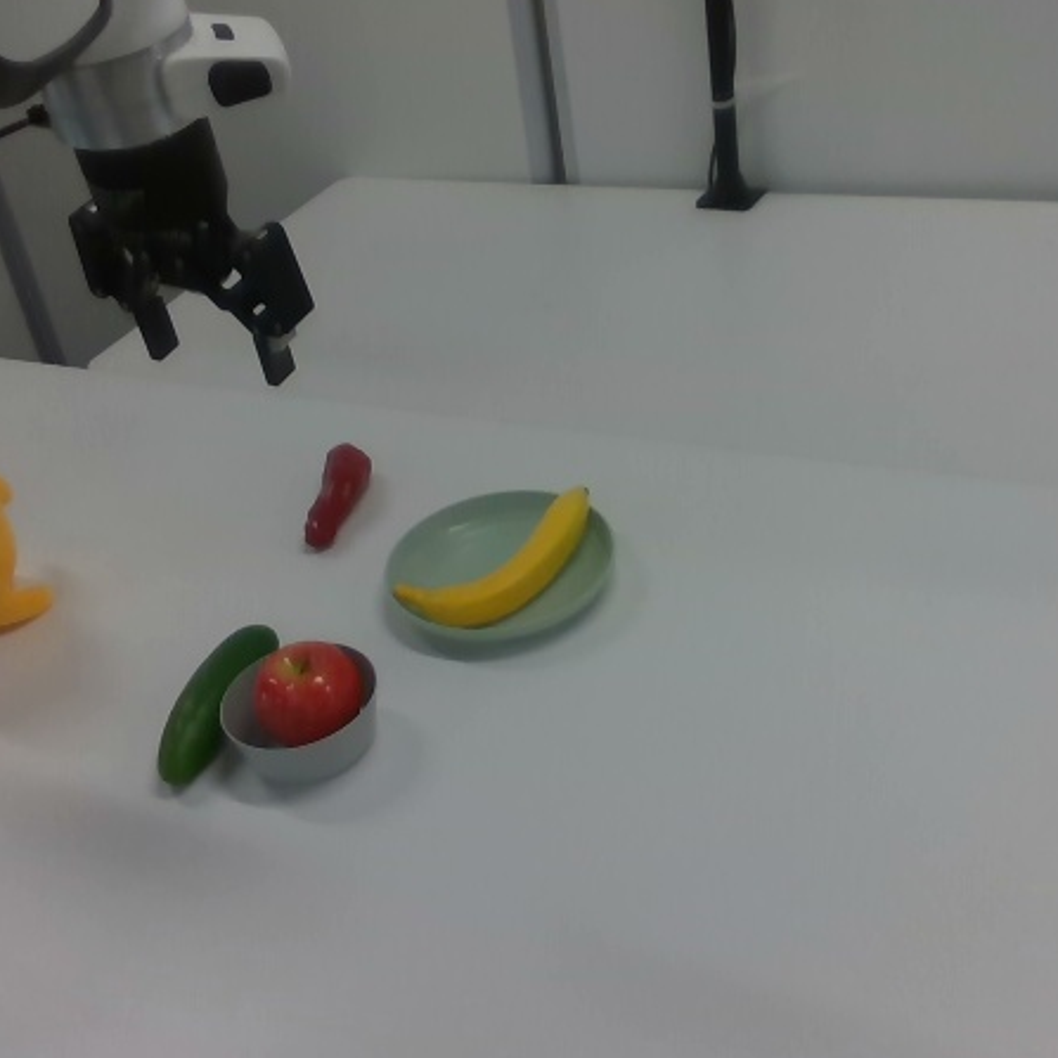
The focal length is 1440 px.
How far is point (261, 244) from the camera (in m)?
0.804
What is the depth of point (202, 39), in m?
0.763
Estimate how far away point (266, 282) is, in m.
0.813
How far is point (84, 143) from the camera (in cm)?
75.9
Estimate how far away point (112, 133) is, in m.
0.752
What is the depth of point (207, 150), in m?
0.796
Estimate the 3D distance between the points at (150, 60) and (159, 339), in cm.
21.6
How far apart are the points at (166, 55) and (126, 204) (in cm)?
8.8
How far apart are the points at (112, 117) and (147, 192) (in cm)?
4.9
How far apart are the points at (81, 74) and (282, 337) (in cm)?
19.4
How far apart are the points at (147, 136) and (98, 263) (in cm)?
14.0
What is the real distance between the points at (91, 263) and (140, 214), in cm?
10.3
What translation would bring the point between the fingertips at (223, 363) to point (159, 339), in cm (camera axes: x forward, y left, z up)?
0.9, 4.2, 1.6
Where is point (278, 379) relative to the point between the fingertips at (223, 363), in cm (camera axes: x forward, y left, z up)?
-2.8, -3.9, -1.3
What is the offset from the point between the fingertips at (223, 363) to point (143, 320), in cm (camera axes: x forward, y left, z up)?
-0.8, 4.8, 2.6
